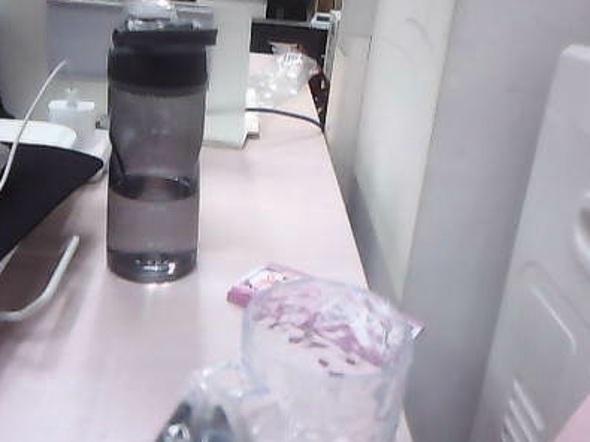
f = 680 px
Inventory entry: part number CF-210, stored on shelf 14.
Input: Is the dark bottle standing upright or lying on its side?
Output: It is standing upright.
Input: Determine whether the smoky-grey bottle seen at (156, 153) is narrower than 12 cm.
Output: Yes.
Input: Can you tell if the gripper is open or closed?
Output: No, the clear parts at the bottom edge are too blurry to tell whether the gripper is open or closed.
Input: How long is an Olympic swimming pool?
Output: 50 metres
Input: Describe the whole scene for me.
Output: A long pale pink desk runs away from the camera, with a tinted drink container, a white cable and a dark item on the left. A blurry clear object is close to the camera, with a flat pink and white item just behind it. Pale grey panels line the right side, and some clear plastic lies farther back on the desk.
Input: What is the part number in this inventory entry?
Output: CF-210
